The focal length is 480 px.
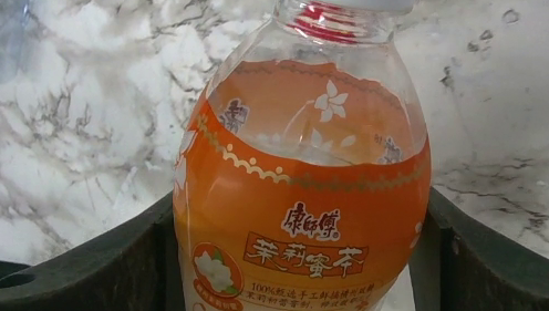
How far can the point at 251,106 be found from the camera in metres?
0.10

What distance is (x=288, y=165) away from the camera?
90 mm

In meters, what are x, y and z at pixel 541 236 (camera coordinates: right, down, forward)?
(0.113, 0.034, 0.194)

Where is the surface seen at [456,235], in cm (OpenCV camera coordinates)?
(3.6, 1.6, 9.3)

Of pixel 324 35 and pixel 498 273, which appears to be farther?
pixel 324 35

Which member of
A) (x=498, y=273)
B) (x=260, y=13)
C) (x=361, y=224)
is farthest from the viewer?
(x=260, y=13)

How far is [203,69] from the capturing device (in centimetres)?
29.3

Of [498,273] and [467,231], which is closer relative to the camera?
[498,273]

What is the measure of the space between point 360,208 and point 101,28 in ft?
1.00

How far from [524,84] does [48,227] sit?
0.46m

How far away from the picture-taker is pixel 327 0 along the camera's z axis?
0.09m

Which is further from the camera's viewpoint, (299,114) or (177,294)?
(177,294)

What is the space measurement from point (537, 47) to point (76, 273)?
0.17 meters

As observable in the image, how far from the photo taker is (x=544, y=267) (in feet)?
0.25

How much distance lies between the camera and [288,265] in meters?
0.09

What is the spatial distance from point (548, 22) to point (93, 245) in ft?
0.55

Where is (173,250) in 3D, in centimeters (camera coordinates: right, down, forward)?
(-2.2, 2.1, 11.1)

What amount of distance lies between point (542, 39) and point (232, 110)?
0.14 metres

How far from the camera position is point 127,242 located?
9.6 centimetres

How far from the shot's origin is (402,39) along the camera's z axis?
206 millimetres

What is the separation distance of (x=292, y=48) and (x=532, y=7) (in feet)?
0.40

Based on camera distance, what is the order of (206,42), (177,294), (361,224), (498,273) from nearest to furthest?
(498,273) < (361,224) < (177,294) < (206,42)

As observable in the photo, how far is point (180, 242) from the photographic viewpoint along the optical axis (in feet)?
0.35
